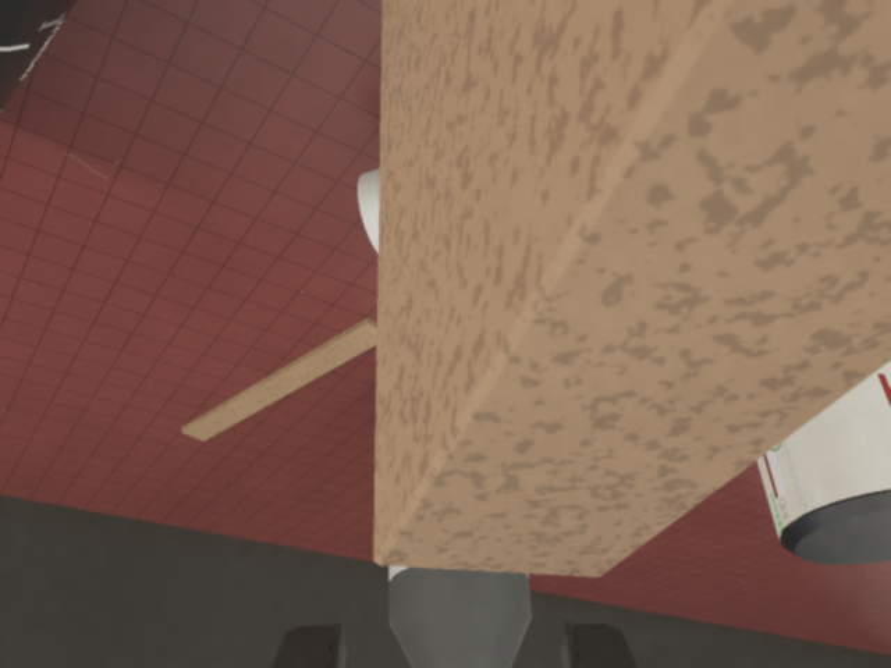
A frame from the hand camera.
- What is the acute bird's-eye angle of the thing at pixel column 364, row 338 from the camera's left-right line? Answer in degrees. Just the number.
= 42
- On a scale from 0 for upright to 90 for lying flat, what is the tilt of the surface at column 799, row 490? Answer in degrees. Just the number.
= 0
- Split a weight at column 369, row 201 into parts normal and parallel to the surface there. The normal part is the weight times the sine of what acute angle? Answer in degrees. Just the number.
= 24
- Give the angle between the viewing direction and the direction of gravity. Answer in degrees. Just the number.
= 56
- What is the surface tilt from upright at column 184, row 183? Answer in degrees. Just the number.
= 90
